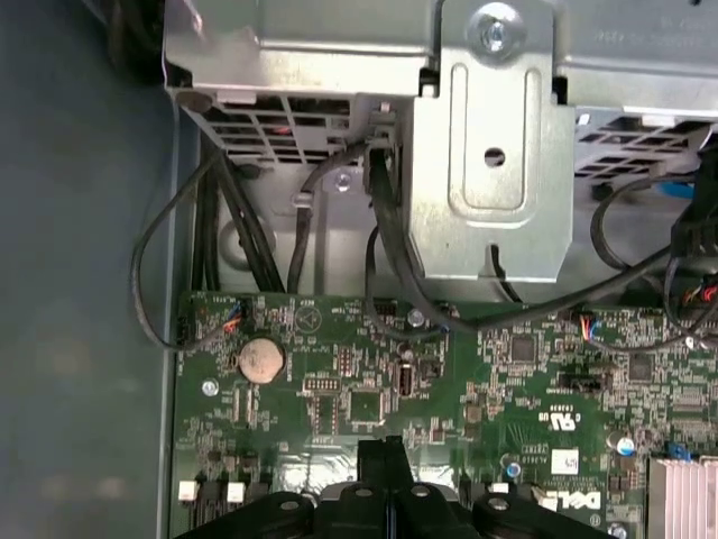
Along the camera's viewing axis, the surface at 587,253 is 23 centimetres out.
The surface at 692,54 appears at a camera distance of 13 centimetres.
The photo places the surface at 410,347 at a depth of 21 centimetres.
